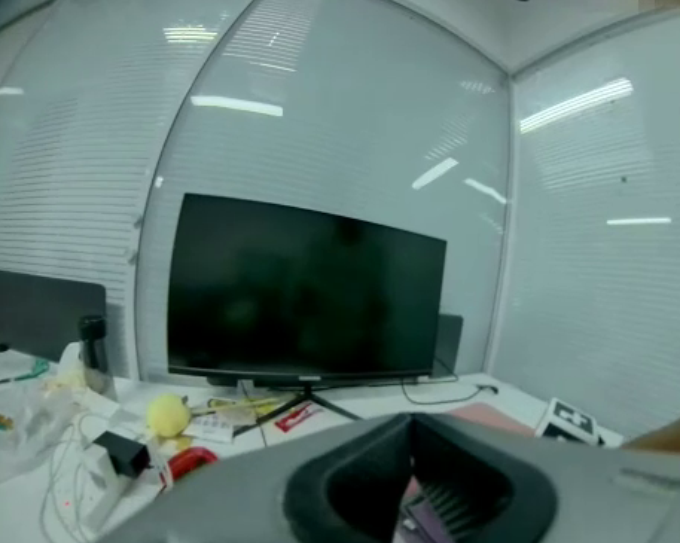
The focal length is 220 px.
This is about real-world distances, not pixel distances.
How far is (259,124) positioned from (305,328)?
24.23 inches

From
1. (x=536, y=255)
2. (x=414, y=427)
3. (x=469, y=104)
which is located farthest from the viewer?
(x=469, y=104)

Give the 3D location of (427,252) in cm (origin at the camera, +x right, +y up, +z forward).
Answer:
(22.6, 5.5, 55.8)

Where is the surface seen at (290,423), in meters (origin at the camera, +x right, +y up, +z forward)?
(-0.131, -0.342, 0.461)

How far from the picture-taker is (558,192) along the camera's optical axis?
2.029 feet

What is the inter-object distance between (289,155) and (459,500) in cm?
78.1

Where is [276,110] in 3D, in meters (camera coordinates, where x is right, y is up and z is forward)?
(-0.219, 0.498, 0.659)

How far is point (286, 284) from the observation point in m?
0.496

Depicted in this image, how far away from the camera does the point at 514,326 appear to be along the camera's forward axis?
73.8 cm

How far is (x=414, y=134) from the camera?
752mm

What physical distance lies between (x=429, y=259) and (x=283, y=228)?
36.2 centimetres

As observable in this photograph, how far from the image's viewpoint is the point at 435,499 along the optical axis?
64 mm

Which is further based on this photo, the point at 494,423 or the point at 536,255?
the point at 536,255

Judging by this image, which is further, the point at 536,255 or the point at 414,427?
the point at 536,255

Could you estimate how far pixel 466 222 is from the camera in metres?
0.801

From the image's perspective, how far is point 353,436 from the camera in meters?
0.072

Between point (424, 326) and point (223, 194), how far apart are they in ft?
2.183

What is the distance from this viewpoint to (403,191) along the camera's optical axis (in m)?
0.743

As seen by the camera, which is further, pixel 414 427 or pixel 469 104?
pixel 469 104

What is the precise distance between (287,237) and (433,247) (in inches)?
14.25

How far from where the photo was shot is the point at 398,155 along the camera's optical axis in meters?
0.740

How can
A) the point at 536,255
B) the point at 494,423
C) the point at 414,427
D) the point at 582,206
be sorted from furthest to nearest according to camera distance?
the point at 536,255 → the point at 582,206 → the point at 494,423 → the point at 414,427

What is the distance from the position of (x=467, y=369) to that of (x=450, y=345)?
22.8 centimetres
